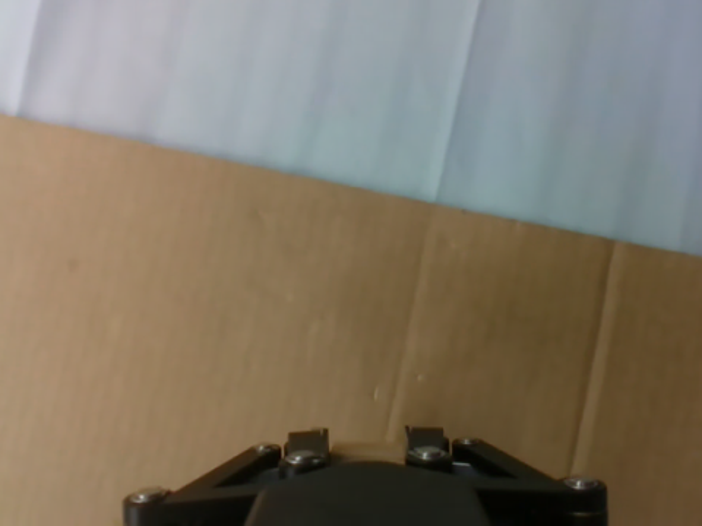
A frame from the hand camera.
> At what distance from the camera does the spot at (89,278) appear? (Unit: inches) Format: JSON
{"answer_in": 12.9}
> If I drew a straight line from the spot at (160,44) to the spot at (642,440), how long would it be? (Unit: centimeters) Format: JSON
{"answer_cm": 30.0}
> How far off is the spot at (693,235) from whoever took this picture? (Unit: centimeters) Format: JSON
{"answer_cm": 30.6}
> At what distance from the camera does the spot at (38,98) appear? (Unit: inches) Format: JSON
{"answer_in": 13.4}
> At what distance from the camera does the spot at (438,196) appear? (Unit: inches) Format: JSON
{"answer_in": 12.6}
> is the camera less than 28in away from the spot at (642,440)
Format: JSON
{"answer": true}
